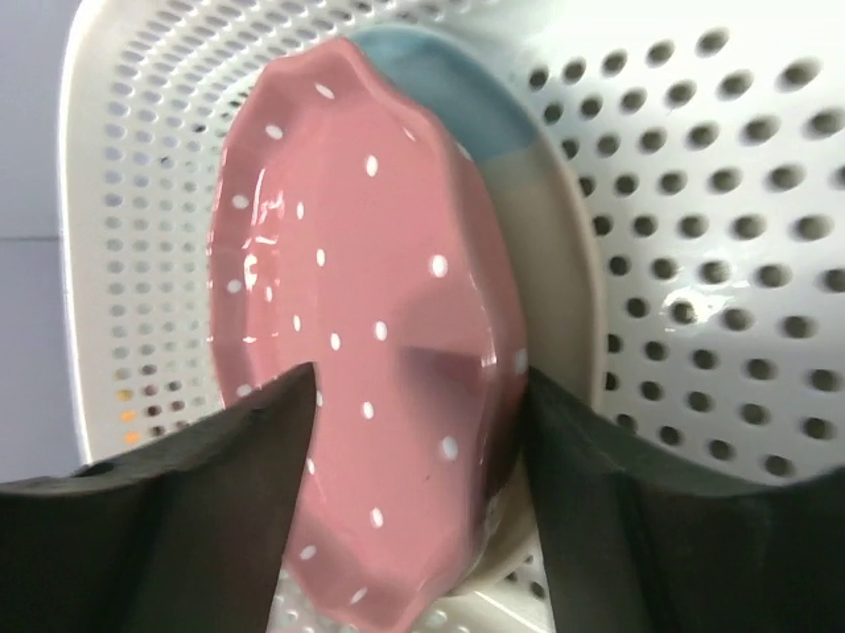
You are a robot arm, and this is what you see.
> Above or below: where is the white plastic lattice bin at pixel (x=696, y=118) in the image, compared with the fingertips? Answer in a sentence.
The white plastic lattice bin at pixel (x=696, y=118) appears above the fingertips in the image.
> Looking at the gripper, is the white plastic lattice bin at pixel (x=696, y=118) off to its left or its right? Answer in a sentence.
Relative to the end effector, the white plastic lattice bin at pixel (x=696, y=118) falls on the right.
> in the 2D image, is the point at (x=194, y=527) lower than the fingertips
Yes.
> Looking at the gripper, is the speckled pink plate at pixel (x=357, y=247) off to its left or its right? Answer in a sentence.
Relative to the end effector, the speckled pink plate at pixel (x=357, y=247) falls on the left.
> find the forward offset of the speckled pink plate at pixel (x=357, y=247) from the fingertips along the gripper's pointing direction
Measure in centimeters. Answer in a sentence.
The forward offset of the speckled pink plate at pixel (x=357, y=247) from the gripper's fingertips along the gripper's pointing direction is 4.6 centimeters.
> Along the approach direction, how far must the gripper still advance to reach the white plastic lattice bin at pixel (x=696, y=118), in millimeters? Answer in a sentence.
Along where the gripper points, the separation between its tips and the white plastic lattice bin at pixel (x=696, y=118) is 35 millimeters.
